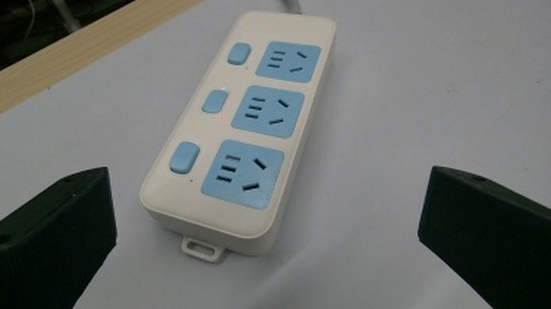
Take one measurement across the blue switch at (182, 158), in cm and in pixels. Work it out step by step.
Physical size ≈ 1.8 cm
Edge pixels: (176, 172), (191, 142)
Size in the image = √((191 - 176)² + (172 - 142)²) = 34 px
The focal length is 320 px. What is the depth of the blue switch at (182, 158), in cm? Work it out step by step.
Depth = focal length × physical size / size in the image = 320 × 1.8 / 34 = 16.9 cm
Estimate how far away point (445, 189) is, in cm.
8.3
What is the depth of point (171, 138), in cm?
17.6
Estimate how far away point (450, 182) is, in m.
0.082
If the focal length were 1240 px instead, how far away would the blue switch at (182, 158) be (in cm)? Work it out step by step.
Depth = focal length × physical size / size in the image = 1240 × 1.8 / 34 = 65.6 cm
